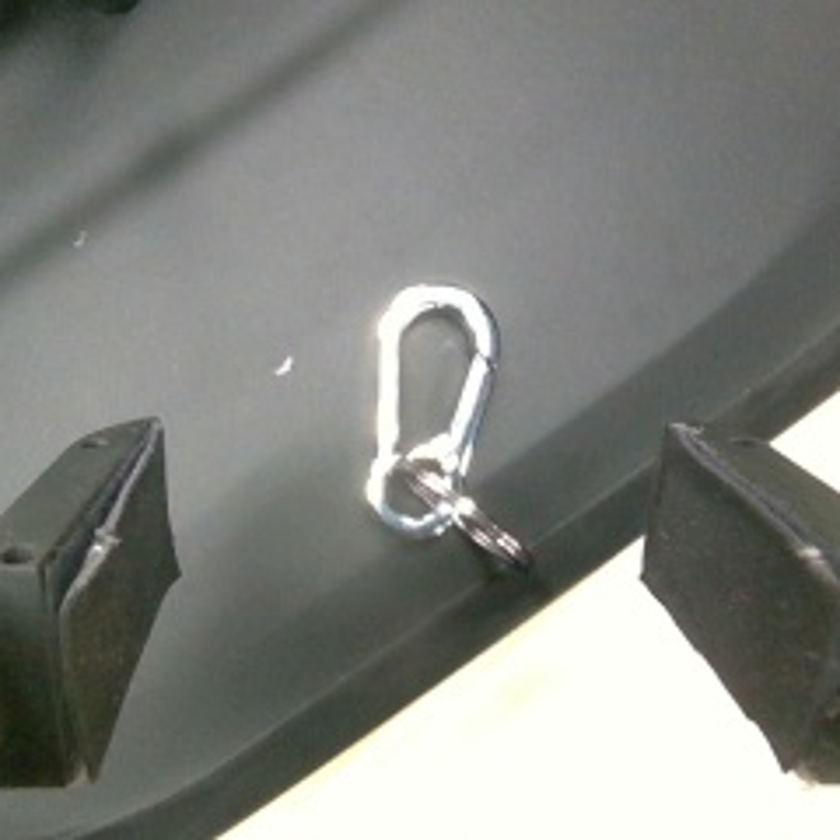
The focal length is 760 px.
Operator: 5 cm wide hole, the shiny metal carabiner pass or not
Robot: yes
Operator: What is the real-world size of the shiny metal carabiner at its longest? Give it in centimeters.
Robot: 4.9
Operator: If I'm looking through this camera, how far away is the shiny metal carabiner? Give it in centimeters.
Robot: 14.9
